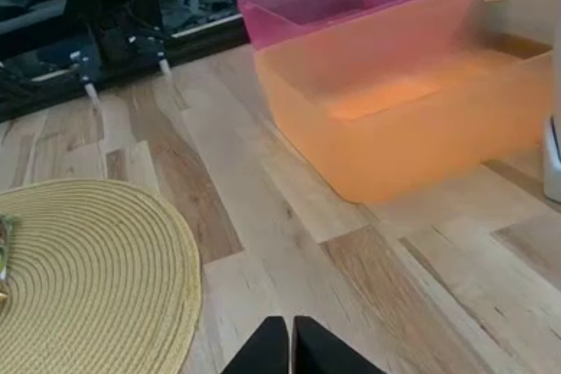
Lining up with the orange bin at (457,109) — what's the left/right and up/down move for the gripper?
The end effector points straight at the orange bin at (457,109) after shifting 11.4cm to the right and 3.9cm up.
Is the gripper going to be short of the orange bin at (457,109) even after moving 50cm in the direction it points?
No.
